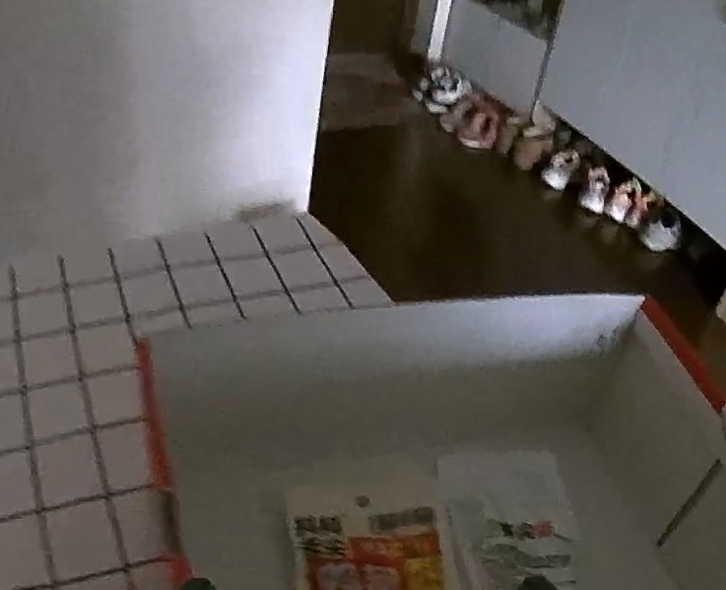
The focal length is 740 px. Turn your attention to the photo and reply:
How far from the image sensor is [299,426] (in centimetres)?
38.8

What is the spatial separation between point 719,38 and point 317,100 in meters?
1.236

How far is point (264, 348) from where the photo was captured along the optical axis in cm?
35.0

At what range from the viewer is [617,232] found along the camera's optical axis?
7.551 feet

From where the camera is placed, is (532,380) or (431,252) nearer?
(532,380)

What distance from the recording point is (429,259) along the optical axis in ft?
6.566

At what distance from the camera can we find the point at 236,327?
33.7 centimetres

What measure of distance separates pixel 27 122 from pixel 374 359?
942 millimetres

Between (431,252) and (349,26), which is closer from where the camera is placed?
(431,252)

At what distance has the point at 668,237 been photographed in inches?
85.81

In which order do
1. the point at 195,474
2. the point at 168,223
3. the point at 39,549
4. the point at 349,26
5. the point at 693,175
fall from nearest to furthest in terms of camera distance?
the point at 39,549 < the point at 195,474 < the point at 168,223 < the point at 693,175 < the point at 349,26

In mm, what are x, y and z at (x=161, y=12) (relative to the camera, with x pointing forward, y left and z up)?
(1077, 313, 455)

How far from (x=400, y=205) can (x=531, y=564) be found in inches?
74.49

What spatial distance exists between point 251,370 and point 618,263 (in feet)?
6.501

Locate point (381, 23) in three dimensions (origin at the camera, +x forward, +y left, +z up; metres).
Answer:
(3.057, -0.078, 1.189)

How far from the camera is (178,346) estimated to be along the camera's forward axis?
13.05 inches

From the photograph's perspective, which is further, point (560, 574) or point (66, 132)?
point (66, 132)

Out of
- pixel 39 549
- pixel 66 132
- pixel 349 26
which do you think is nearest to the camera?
pixel 39 549

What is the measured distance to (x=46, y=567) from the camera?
0.335 meters

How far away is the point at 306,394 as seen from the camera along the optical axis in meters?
0.375

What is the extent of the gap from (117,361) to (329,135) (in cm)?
216.0

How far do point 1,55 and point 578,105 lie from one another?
1912 mm

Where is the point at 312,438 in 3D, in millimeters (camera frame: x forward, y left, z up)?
(397, 28, -78)
